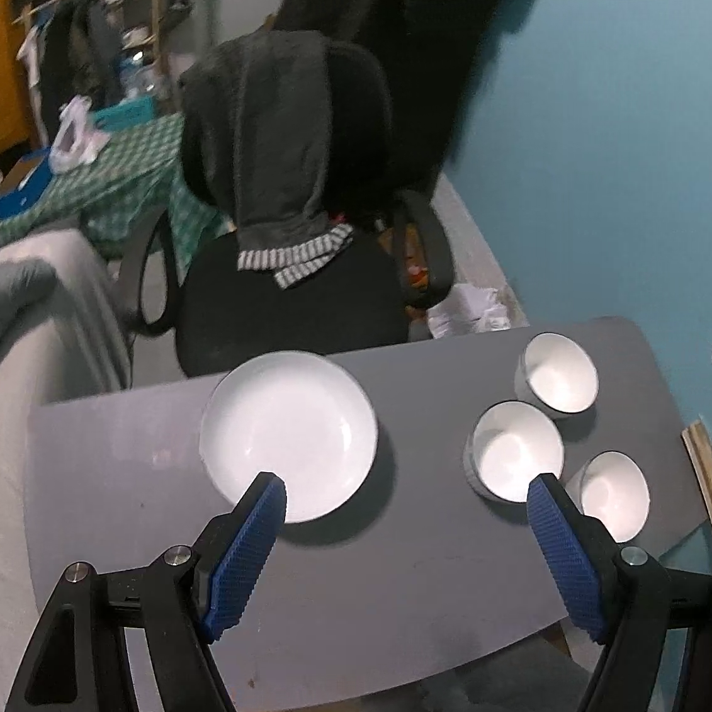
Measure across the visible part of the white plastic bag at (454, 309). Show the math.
Actual span ≈ 18.5 cm
Edge pixels: (428, 313), (502, 304)
Apparent span = √((502 - 428)² + (313 - 304)²) = 75 px
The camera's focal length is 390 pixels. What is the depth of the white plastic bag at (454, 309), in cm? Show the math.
Depth = focal length · actual span / apparent span = 390 · 18.5 / 75 = 96.2 cm
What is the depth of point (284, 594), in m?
0.320
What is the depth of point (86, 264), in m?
0.784
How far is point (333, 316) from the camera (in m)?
0.727
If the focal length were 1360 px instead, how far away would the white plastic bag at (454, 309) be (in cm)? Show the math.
Depth = focal length · actual span / apparent span = 1360 · 18.5 / 75 = 335.5 cm
